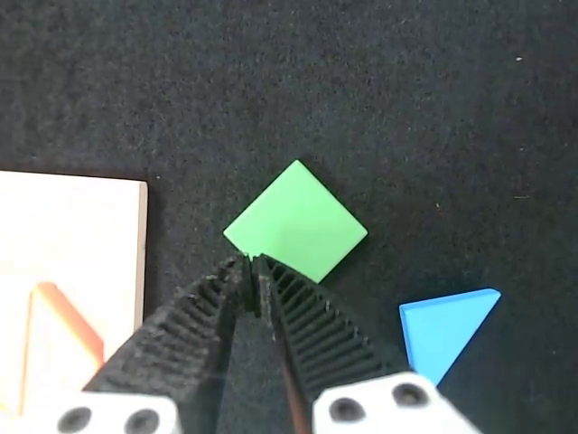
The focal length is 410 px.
Operator: From the camera, how far is the spot at (569, 394)?
Robot: 15.2 cm
Operator: Report the depth value at the spot at (445, 86).
Robot: 14.6 cm
Operator: Depth reading at the green square at (297, 222)?
Robot: 13.8 cm
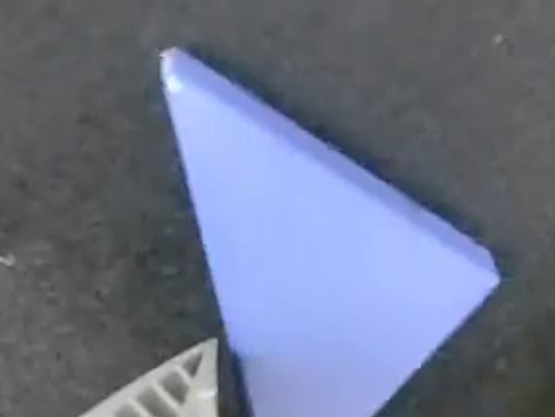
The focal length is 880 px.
Operator: From the camera, how far is the violet triangle at (318, 264)?
Robot: 10.7 cm
Operator: Report the depth value at the spot at (501, 67).
Robot: 9.8 cm
Operator: Depth reading at the spot at (187, 410)?
Robot: 10.8 cm
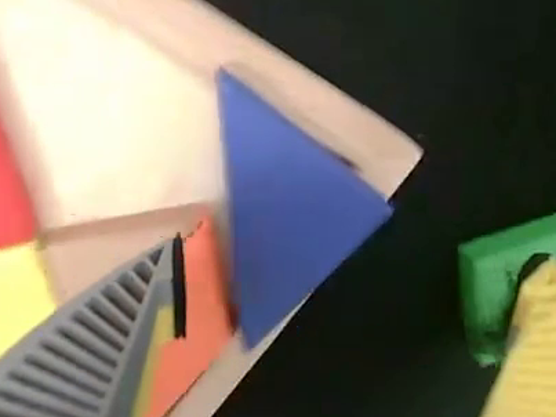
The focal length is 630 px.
Operator: From the camera, how far is the wooden tray at (342, 111)?
Robot: 13.5 cm
Operator: Report the depth value at the blue triangle at (286, 199).
Robot: 13.4 cm
Operator: Depth reading at the spot at (191, 138)?
Robot: 13.5 cm
